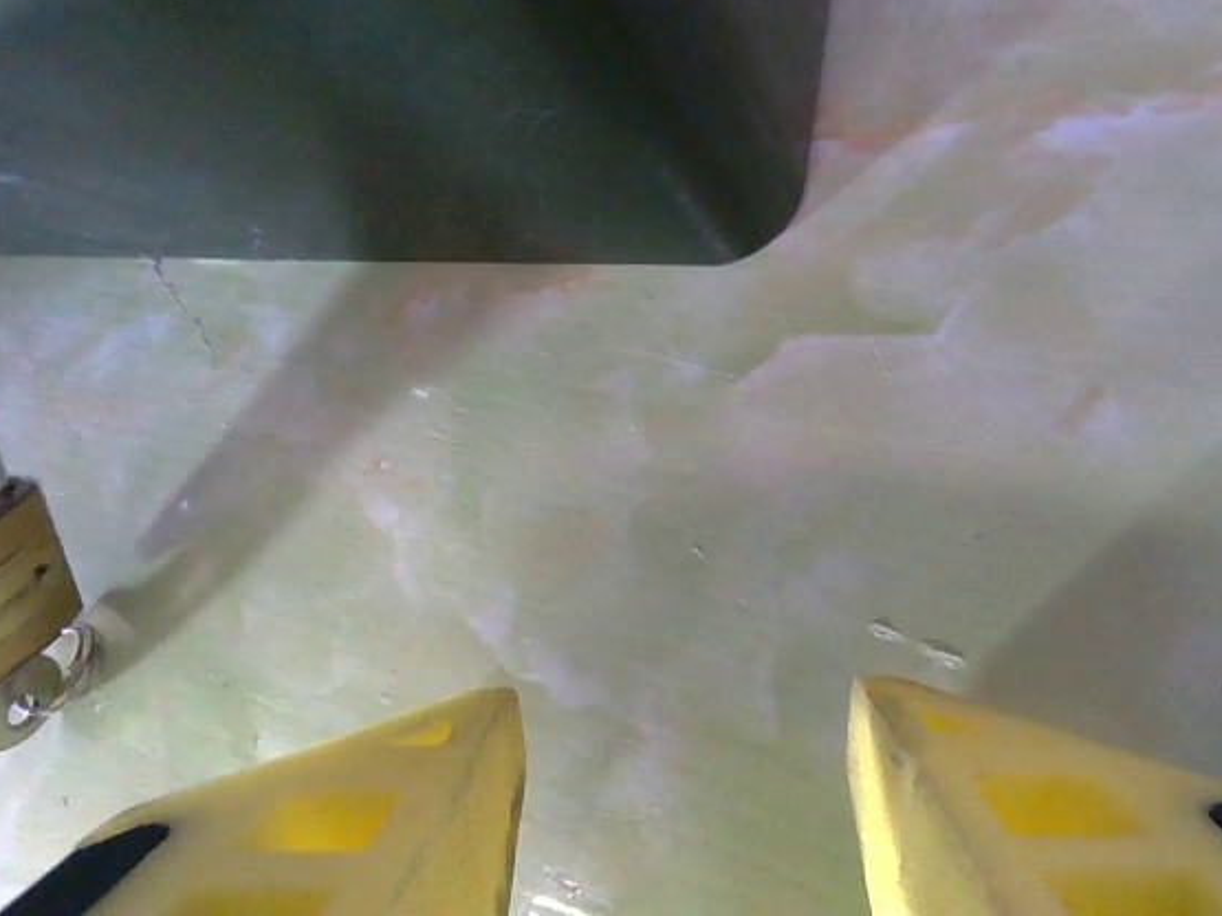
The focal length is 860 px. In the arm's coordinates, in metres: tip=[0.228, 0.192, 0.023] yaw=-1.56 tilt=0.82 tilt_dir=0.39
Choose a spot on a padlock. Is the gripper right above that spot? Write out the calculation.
Padlock: pixel (7, 582)
Where the gripper would land: (725, 717)
Gap right in the image ~ -0.104 m
Gap up in the image ~ 0.020 m
Image right, in the arm's axes = (cos(yaw), sin(yaw)) = (cos(-1.56), sin(-1.56)) = (0.011, -1.000)
Image up, in the arm's axes = (-sin(yaw), cos(yaw)) = (1.000, 0.011)
Move = gap right * image right + gap up * image up = -0.104 * (0.011, -1.000) + 0.020 * (1.000, 0.011) = (0.019, 0.104) m
Target = tip + move = (0.228, 0.192) + (0.019, 0.104) = (0.247, 0.296) m
Length of the move = sqrt(0.019**2 + 0.104**2) = 0.106 m
Lined up (within 0.02 m)? 0.106 >= 0.02, so no
